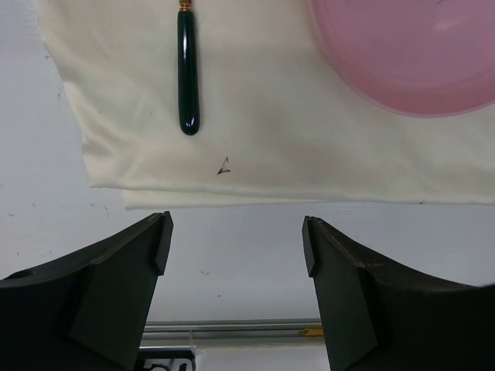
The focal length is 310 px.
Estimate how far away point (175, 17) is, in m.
0.197
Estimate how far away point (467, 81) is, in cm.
22.3
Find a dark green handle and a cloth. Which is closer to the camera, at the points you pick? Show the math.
Dark green handle: pixel (186, 28), depth ≈ 19.7 cm
Cloth: pixel (298, 137), depth ≈ 24.1 cm
Comparison: 19.7 < 24.1
Answer: dark green handle
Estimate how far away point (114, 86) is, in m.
0.218
